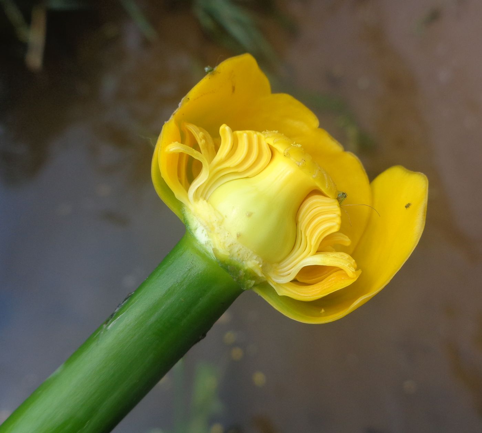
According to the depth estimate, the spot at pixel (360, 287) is 90 millimeters from the camera.
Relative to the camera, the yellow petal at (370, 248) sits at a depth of 93 millimeters.
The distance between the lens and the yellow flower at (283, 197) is 86 millimeters.
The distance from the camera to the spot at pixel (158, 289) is 89 millimeters.
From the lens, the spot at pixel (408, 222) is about 86 millimeters away.
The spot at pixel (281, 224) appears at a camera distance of 87 millimeters.
